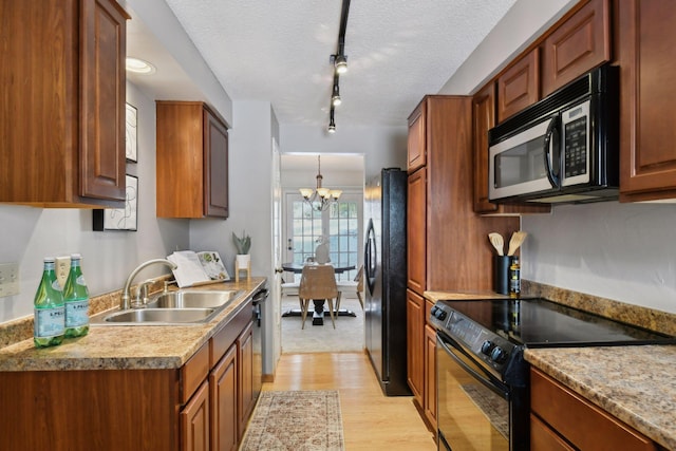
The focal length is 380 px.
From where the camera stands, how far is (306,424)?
8.32 feet

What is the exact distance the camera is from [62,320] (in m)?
1.29

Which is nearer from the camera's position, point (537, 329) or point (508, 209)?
point (537, 329)

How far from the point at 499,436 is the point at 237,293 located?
65.3 inches

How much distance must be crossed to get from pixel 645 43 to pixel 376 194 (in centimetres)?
214

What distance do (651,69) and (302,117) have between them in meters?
2.95

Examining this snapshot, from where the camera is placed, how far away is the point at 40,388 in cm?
120

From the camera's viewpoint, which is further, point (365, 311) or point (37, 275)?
point (365, 311)

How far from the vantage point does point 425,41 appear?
7.48ft

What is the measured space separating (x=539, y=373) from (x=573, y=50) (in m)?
1.22

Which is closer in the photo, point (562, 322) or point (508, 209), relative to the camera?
point (562, 322)

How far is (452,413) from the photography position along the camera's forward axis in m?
1.82

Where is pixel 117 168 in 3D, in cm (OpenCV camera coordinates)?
(-85, -22, 146)

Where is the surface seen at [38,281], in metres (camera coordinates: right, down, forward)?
(-1.20, 0.22, 1.51)

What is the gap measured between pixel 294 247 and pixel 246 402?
4628 millimetres

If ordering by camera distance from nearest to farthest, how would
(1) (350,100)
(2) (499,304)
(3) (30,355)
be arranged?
(3) (30,355), (2) (499,304), (1) (350,100)

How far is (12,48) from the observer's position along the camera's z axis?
119 centimetres

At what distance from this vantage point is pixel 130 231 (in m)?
2.29

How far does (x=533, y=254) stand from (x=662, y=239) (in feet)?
2.85

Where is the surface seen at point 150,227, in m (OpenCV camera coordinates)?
(-1.28, 0.01, 2.57)

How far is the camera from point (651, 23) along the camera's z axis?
1.13 m

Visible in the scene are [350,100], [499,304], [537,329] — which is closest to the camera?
[537,329]

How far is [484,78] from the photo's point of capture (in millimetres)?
2350
